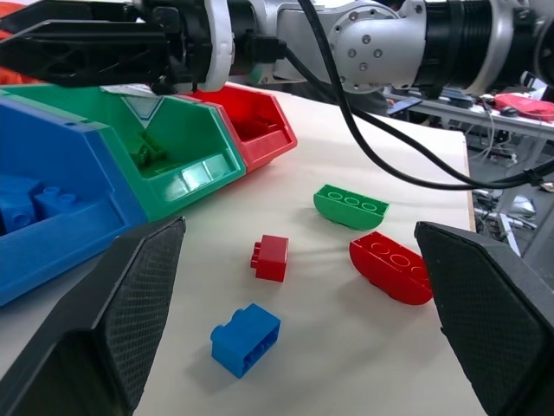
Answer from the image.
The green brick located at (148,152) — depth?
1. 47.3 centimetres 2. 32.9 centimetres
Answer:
2
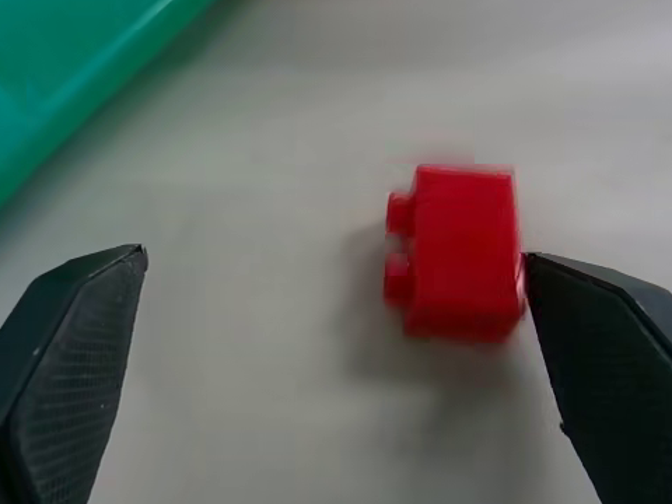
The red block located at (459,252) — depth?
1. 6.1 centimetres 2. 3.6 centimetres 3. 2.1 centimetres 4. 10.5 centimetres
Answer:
4
